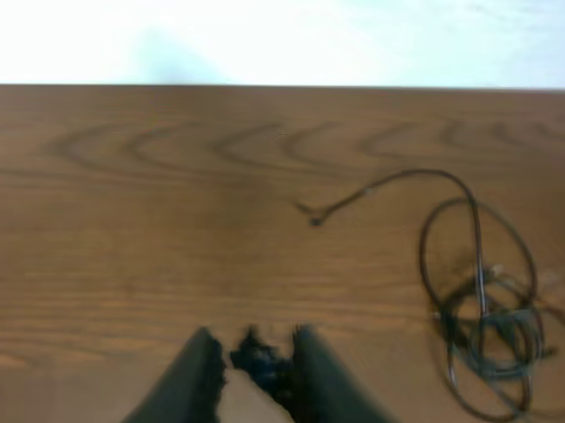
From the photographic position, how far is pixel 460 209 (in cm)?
53.1

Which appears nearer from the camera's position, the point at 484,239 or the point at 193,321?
the point at 193,321

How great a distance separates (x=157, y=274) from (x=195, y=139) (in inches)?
7.24

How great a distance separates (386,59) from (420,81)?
3.38 inches

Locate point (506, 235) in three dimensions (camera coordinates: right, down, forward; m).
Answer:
(0.297, 0.032, 0.529)

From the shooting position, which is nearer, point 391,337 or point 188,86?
point 391,337

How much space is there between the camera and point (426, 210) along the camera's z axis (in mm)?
519

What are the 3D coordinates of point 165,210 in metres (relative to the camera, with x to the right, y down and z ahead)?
(-0.140, -0.001, 0.447)

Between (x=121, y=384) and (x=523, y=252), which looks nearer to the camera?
(x=121, y=384)

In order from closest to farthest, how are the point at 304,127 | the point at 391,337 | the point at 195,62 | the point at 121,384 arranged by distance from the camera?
the point at 121,384 < the point at 391,337 < the point at 195,62 < the point at 304,127

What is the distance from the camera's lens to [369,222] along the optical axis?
0.495m

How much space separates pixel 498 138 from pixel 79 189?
1.943 ft

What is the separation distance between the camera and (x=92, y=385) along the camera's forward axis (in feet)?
1.188

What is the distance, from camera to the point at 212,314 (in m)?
0.412

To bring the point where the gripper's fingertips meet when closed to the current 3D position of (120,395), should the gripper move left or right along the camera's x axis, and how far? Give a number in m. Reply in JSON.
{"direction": "left", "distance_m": 0.152}

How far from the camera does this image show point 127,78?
49.9cm

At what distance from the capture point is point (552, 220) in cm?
55.3

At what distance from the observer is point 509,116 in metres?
0.618

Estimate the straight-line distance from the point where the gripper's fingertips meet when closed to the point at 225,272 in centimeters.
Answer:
34.5

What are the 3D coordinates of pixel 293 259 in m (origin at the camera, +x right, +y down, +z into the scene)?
(0.012, 0.056, 0.456)

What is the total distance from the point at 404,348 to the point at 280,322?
0.144 metres

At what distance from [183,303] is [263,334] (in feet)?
0.306

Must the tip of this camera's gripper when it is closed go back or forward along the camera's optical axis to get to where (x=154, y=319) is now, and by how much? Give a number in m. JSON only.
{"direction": "forward", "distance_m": 0.303}

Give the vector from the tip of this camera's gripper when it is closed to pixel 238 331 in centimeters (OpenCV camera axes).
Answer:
(-4.0, 9.7, 31.6)

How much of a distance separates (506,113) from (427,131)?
0.491ft

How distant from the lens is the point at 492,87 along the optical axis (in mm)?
632

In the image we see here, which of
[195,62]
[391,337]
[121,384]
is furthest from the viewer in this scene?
[195,62]
